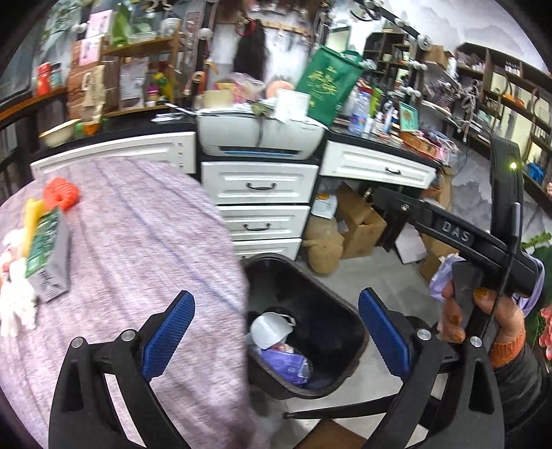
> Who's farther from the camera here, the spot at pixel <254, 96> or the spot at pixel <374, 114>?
The spot at pixel <374, 114>, I'd say.
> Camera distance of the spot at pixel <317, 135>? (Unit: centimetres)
Looks like 64.9 cm.
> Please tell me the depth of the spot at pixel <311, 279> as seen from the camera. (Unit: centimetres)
Close to 42.9 cm.
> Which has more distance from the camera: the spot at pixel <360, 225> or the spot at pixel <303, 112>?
Probably the spot at pixel <360, 225>.
